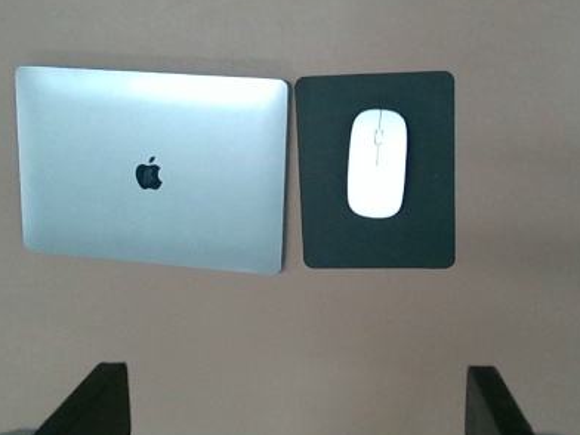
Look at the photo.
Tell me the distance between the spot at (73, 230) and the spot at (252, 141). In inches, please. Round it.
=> 9 in
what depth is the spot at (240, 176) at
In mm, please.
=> 618 mm
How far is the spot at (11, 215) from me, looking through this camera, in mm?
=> 687 mm
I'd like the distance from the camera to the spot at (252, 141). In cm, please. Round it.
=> 61 cm
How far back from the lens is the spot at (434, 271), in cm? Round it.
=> 62 cm
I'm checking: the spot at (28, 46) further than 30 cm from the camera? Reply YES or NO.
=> YES
